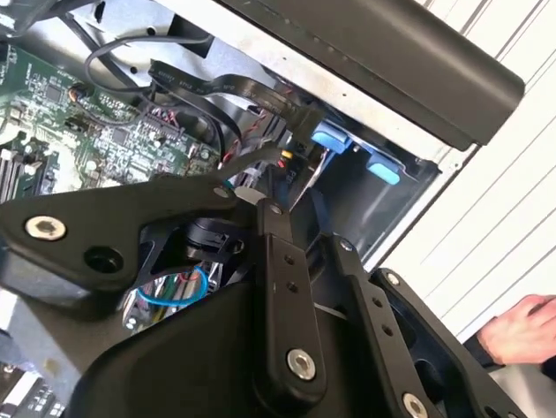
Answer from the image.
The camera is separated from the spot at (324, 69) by 0.14 m.
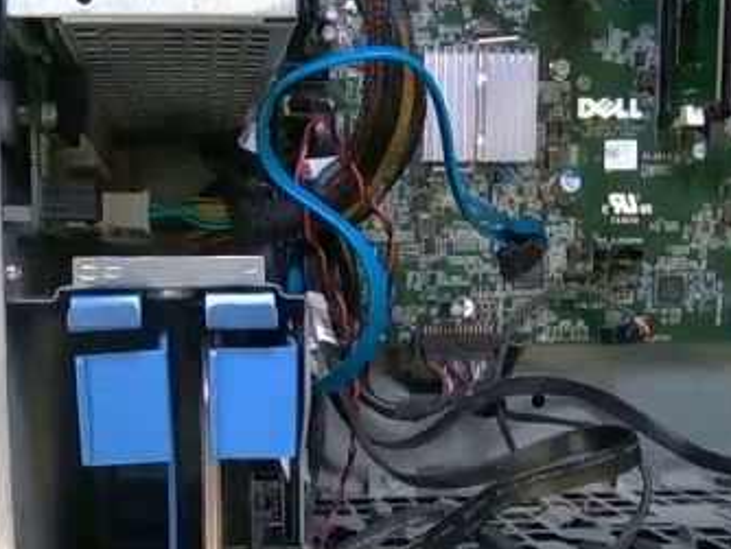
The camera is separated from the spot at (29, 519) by 0.21 m.
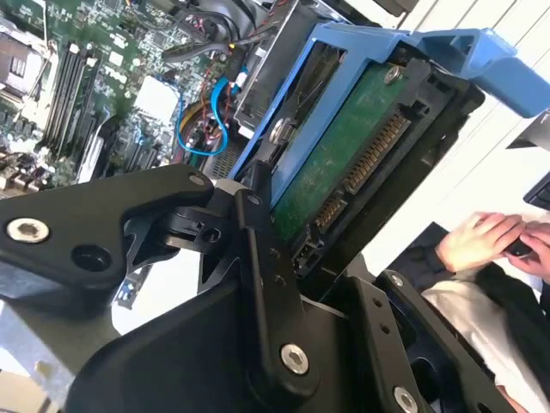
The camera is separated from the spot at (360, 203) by 0.10 m.
